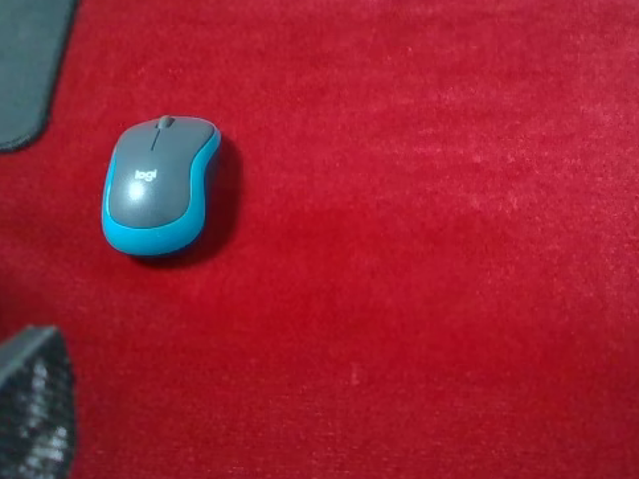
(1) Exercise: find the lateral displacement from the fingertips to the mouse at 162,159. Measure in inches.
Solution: 4.0 in left
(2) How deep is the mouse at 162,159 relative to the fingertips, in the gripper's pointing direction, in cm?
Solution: about 29.8 cm
